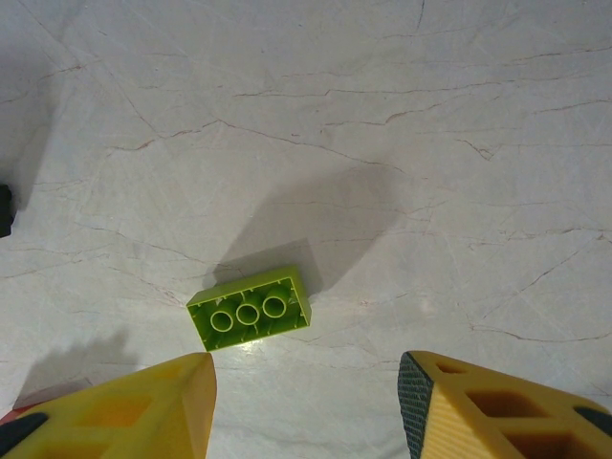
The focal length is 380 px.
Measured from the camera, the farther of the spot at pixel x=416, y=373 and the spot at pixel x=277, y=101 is the spot at pixel x=277, y=101.
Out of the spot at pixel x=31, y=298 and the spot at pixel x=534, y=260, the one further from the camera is the spot at pixel x=31, y=298.
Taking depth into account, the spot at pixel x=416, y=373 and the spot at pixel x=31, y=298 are 262 millimetres apart.
